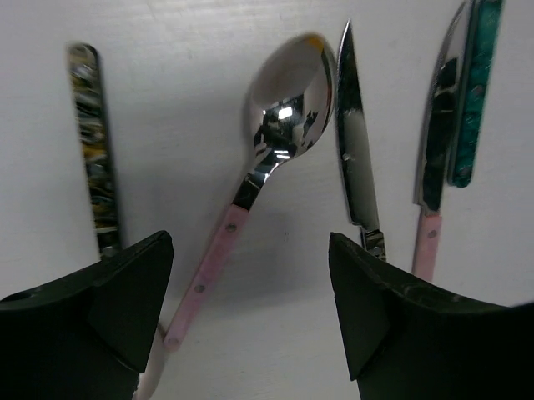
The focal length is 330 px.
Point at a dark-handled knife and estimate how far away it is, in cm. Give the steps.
Position in the image: (353, 141)
Edges: (337, 144), (368, 140)
Apparent size = sqrt((368 - 337)**2 + (144 - 140)**2) = 31 px
Physical size ~ 1.8 cm
Distance from the camera = focal length * physical size / apparent size = 330 * 1.8 / 31 = 19.2 cm
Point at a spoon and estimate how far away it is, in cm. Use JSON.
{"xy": [292, 95], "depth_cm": 16.1}
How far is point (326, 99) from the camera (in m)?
0.17
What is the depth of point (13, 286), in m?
0.19
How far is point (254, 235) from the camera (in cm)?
20.0
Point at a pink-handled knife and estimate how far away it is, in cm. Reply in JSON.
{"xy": [440, 121], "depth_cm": 18.6}
